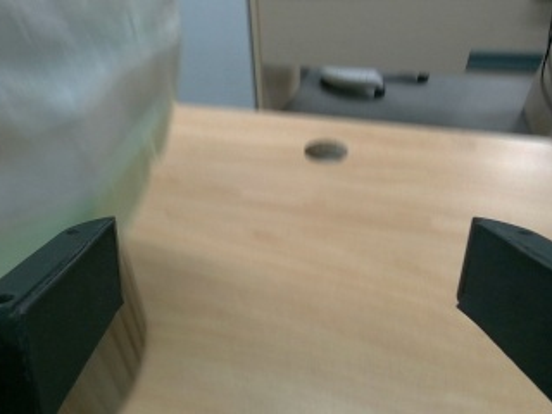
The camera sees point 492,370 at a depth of 23 cm.
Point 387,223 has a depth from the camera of 33 cm.
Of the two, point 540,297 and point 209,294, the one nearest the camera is point 540,297.
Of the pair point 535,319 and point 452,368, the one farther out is point 452,368.
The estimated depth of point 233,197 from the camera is 36 cm.
